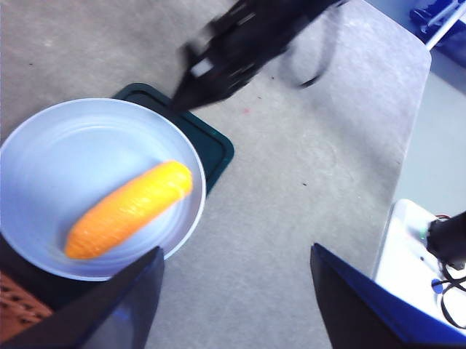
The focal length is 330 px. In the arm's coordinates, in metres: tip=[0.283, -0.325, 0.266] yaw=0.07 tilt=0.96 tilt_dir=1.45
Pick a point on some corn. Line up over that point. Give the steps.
Corn: at (127, 211)
Where the gripper would land: (176, 338)
Offset right in the image ≈ -0.062 m
Offset up in the image ≈ 0.105 m
Image right, in the arm's axes = (cos(yaw), sin(yaw)) = (cos(0.07), sin(0.07)) = (0.998, 0.070)
Image up, in the arm's axes = (-sin(yaw), cos(yaw)) = (-0.070, 0.998)
Move = offset right × image right + offset up × image up = -0.062 × (0.998, 0.070) + 0.105 × (-0.070, 0.998) = (-0.069, 0.100) m
New position = tip + move = (0.283, -0.325) + (-0.069, 0.100) = (0.214, -0.225) m
Length of the move = √((-0.069)² + 0.100²) = 0.121 m
Lined up before moving (within 0.02 m)? 0.121 ≥ 0.02, so no
